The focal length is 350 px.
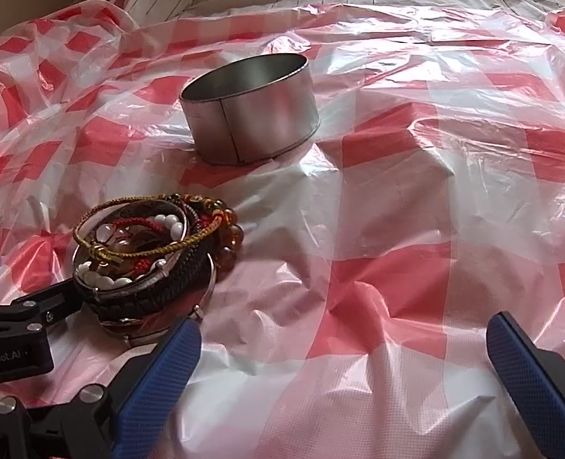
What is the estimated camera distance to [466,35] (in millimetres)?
338

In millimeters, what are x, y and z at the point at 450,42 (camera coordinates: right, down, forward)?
(186, -219, 332)

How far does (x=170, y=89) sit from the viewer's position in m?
0.33

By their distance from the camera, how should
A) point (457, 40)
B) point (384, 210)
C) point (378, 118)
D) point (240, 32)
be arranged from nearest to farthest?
point (384, 210) < point (378, 118) < point (457, 40) < point (240, 32)

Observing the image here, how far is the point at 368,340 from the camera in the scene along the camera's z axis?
117mm

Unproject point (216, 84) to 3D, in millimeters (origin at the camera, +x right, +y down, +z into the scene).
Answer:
(-59, -120, 275)

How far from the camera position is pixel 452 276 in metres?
0.12

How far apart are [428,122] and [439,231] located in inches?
3.02

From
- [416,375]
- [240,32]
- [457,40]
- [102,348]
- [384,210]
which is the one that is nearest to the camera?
[416,375]

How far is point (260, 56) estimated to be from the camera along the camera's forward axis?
27.4 centimetres

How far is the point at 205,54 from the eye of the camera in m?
0.38

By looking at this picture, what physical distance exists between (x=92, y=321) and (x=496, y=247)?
0.19m

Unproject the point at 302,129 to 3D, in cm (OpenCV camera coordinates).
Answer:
(1.3, -6.9, 23.7)

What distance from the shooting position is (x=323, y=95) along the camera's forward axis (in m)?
0.28

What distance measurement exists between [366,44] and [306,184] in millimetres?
263

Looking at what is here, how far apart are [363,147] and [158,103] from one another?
0.21 m

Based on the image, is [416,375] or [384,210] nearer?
[416,375]

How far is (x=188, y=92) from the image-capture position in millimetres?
252

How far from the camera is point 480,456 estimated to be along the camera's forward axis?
0.07 meters

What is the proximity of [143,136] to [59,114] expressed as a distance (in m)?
0.18

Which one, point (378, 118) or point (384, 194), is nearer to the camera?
point (384, 194)

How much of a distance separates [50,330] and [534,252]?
23.5 centimetres
